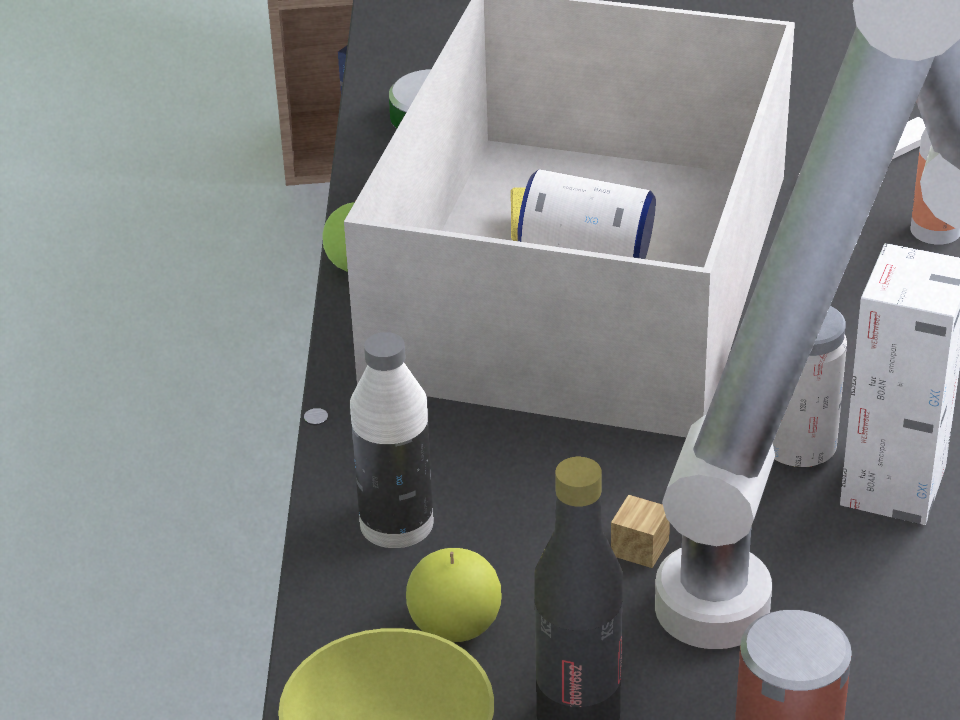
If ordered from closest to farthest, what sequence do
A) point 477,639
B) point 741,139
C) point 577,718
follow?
point 577,718
point 477,639
point 741,139

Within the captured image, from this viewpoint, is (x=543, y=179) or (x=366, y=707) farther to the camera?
(x=543, y=179)

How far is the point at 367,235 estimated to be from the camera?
175.8 cm

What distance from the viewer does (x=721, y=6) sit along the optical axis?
7.731 feet

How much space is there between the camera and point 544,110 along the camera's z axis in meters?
2.113

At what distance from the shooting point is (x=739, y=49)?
2013mm

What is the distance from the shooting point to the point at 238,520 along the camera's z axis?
288.2 cm

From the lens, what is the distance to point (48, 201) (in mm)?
3488

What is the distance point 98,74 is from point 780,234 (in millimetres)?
2581

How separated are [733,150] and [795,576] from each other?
55.6 centimetres

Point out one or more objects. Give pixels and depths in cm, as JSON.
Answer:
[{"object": "block", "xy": [639, 531], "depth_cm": 165.8}, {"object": "box", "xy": [903, 384], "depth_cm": 163.0}]

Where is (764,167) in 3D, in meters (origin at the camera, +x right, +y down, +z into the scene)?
(0.252, -0.171, 1.928)

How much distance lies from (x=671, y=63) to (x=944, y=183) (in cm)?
65.8

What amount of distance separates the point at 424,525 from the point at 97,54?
2338 millimetres

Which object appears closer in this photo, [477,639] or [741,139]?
[477,639]

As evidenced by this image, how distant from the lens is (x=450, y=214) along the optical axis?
2054 mm

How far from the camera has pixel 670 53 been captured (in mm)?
2036

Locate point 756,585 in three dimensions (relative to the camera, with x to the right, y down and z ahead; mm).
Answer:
(204, 167, 1608)
